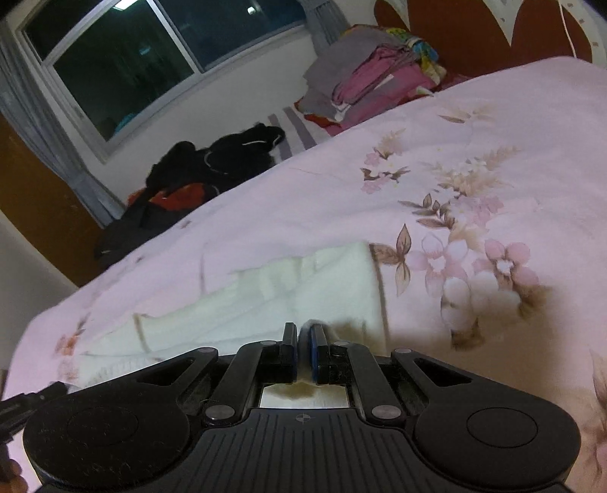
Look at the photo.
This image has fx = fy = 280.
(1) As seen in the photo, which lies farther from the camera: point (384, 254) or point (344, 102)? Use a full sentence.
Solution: Out of point (384, 254) and point (344, 102), the one further from the camera is point (344, 102).
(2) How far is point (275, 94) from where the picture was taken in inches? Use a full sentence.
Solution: The scene depth at point (275, 94) is 57.3in.
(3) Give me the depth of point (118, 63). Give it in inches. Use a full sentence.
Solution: The camera sees point (118, 63) at a depth of 44.4in.
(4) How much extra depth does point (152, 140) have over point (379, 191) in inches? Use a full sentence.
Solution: In this image, point (152, 140) is behind point (379, 191) by roughly 47.8in.
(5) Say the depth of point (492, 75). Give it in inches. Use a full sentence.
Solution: The distance between the camera and point (492, 75) comes out to 12.2in.
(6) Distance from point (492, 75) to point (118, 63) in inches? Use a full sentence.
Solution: The 3D distance between point (118, 63) and point (492, 75) comes to 73.5in.
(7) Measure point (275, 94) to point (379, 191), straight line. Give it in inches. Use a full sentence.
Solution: Taking depth into account, point (275, 94) and point (379, 191) are 59.6in apart.
